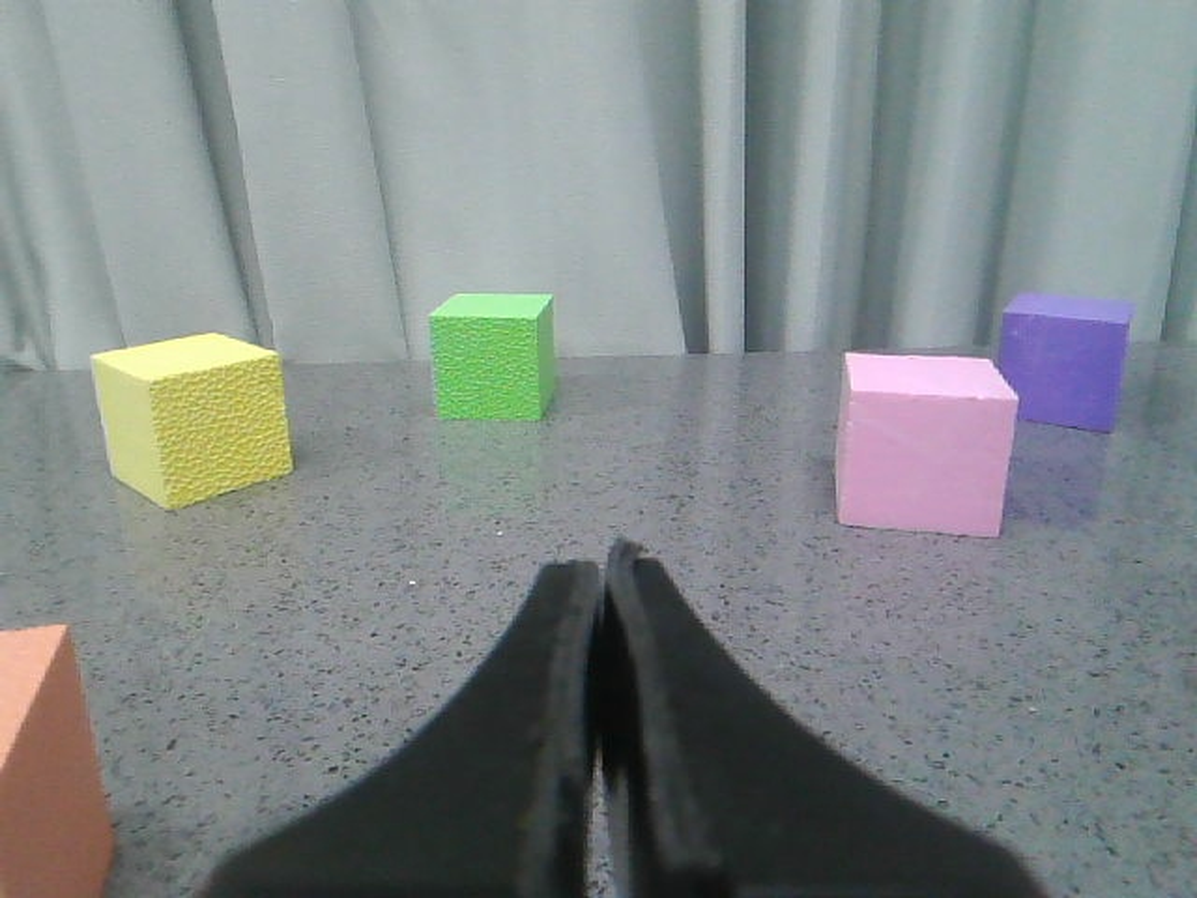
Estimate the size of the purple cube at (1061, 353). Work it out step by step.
True size ≈ 7.1 cm
Endpoints: (1051, 421), (1070, 298)
Size in the image = √((1070 − 1051)² + (421 − 298)²) = 124 px
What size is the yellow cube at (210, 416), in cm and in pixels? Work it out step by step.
True size ≈ 8.1 cm
Endpoints: (106, 436), (282, 403)
Size in the image = √((282 − 106)² + (436 − 403)²) = 179 px
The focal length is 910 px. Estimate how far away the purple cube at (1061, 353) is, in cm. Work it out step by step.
Depth = focal length × true size ÷ size in the image = 910 × 7.1 ÷ 124 = 52.1 cm
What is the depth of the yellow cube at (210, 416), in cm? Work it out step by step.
Depth = focal length × true size ÷ size in the image = 910 × 8.1 ÷ 179 = 41.2 cm
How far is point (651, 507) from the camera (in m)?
0.40
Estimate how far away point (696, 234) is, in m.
0.65
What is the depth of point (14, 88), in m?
0.57
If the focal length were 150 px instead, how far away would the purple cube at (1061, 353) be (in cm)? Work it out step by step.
Depth = focal length × true size ÷ size in the image = 150 × 7.1 ÷ 124 = 8.6 cm
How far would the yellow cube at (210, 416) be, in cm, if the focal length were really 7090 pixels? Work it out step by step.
Depth = focal length × true size ÷ size in the image = 7090 × 8.1 ÷ 179 = 320.8 cm
